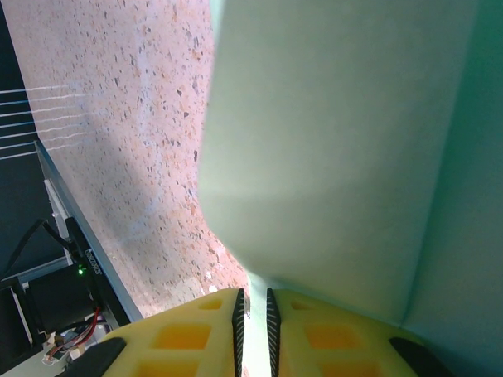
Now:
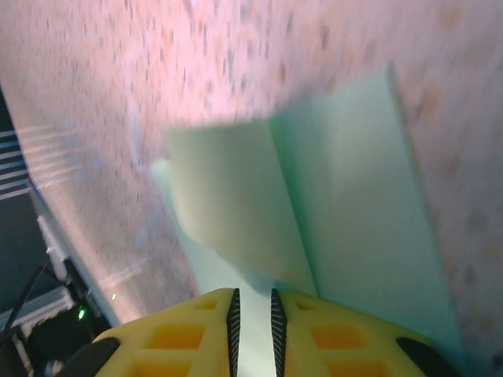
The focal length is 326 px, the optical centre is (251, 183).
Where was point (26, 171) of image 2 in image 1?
[34, 132]
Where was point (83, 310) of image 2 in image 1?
[83, 269]
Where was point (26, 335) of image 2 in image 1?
[23, 287]
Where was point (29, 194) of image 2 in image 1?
[36, 155]
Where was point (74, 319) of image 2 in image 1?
[73, 275]
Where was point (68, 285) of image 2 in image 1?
[69, 243]
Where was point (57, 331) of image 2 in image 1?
[54, 287]
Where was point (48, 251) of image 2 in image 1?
[54, 215]
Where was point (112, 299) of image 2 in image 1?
[110, 252]
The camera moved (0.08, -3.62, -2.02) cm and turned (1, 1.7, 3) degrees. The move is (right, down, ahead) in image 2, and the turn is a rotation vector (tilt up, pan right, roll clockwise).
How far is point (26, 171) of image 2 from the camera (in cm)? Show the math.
Match in image 1: (34, 132)
Lens distortion: small
With the camera's turn undone = (34, 132) rotated by (-1, -1.7, -3) degrees = (18, 149)
Parallax in y = 149 − 171 = -22 px
Pixels from centre = 149 − 183 = -34 px
Depth = (focal length × move down − pixels from centre × move ahead) ÷ parallax = (326 × (-3.62) − (-34) × (-2.02)) ÷ (-22) = (-1180.12 − 68.68) ÷ (-22) = -1248.8 ÷ (-22) = 56.8 cm
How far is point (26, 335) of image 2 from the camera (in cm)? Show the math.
Match in image 1: (23, 287)
Lens distortion: small
With the camera's turn undone = (23, 287) rotated by (-1, -1.7, -3) degrees = (13, 308)
Parallax in y = 308 − 335 = -27 px
Pixels from centre = 308 − 183 = 125 px
Depth = (focal length × move down − pixels from centre × move ahead) ÷ parallax = (326 × (-3.62) − 125 × (-2.02)) ÷ (-27) = (-1180.12 − (-252.5)) ÷ (-27) = -927.62 ÷ (-27) = 34.4 cm
